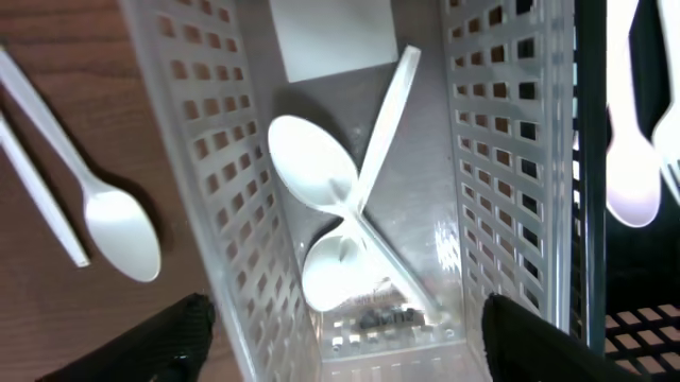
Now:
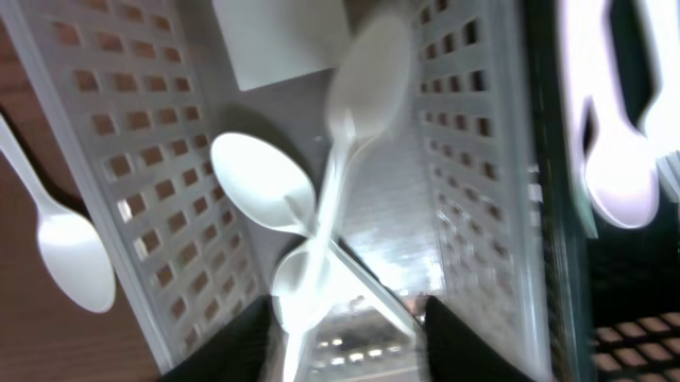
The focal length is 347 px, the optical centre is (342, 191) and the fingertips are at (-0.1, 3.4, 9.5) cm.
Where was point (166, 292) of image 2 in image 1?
[233, 265]
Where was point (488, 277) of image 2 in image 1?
[513, 261]
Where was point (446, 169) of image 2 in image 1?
[476, 162]
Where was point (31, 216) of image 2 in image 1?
[76, 192]
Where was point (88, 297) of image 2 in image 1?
[136, 269]
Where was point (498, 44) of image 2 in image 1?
[551, 56]
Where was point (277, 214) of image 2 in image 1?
[322, 194]
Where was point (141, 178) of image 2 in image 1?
[216, 160]
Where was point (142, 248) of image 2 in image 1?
[218, 224]
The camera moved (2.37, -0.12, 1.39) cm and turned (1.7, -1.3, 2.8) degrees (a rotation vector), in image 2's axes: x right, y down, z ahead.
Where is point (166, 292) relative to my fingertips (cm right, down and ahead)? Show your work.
Same point in image 1: (233, 265)
Lens distortion: small
Corrected for the turn = (233, 265) rotated by (-1.7, 1.3, -2.8) degrees = (245, 280)
Shift in x = 245 − 166 = 79 px
Pixels from centre = 245 − 342 = -97 px
Depth = (focal length × move right − pixels from centre × move ahead) / shift = (347 × 2.37 − (-97) × 1.39) / 79 = (822.39 − (-134.83)) / 79 = 957.22 / 79 = 12.1 cm
Right of the camera = (x − centre x) × depth / focal length = (166 − 342) × 12.1 / 347 = -6.1 cm
Down from the camera = (y − centre y) × depth / focal length = (292 − 191) × 12.1 / 347 = 3.5 cm
From the fingertips = (right, down, depth) − fingertips = (-6.1, 3.5, 12.1) − (-0.1, 3.4, 9.5) = (-6.0, 0.1, 2.6) cm
Between the fingers? no
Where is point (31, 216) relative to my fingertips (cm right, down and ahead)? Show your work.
Same point in image 1: (76, 192)
Lens distortion: small
Corrected for the turn = (76, 192) rotated by (-1.7, 1.3, -2.8) degrees = (89, 215)
Shift in x = 89 − 31 = 58 px
Pixels from centre = 89 − 342 = -253 px
Depth = (focal length × move right − pixels from centre × move ahead) / shift = (347 × 2.37 − (-253) × 1.39) / 58 = (822.39 − (-351.67)) / 58 = 1174.06 / 58 = 20.2 cm
Right of the camera ≈ -18.4 cm
Down from the camera ≈ 1.4 cm
From the fingertips = (right, down, depth) − fingertips = (-18.4, 1.4, 20.2) − (-0.1, 3.4, 9.5) = (-18.3, -2.0, 10.7) cm
Between the fingers? no
